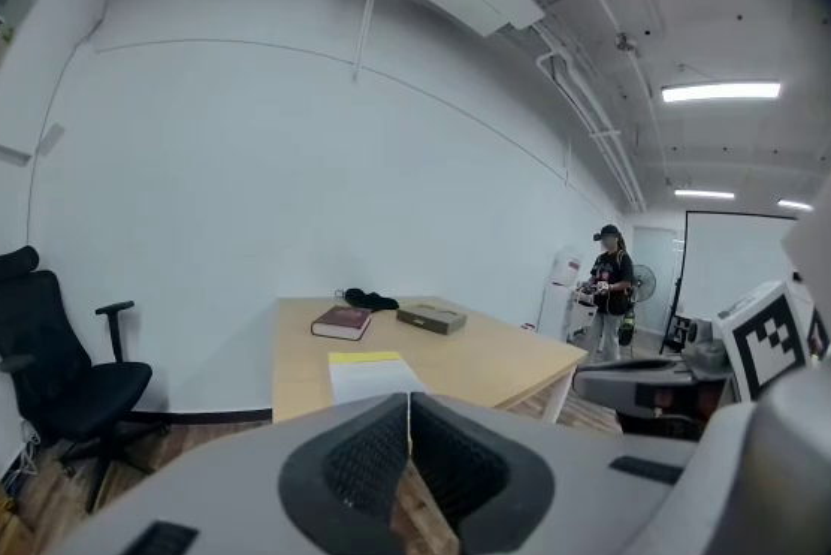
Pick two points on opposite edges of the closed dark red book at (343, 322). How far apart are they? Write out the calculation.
Real span: about 16.5 cm
Edges: (316, 319), (367, 326)
Apparent span = sqrt((367 - 316)^2 + (326 - 319)^2) = 51 px
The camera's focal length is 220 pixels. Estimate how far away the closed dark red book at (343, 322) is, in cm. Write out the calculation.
Depth = focal length * real span / apparent span = 220 * 16.5 / 51 = 71.2 cm
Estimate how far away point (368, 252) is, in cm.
125.9
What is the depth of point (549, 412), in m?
0.77
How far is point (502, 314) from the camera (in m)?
2.02
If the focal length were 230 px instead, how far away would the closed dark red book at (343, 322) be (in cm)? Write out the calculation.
Depth = focal length * real span / apparent span = 230 * 16.5 / 51 = 74.4 cm
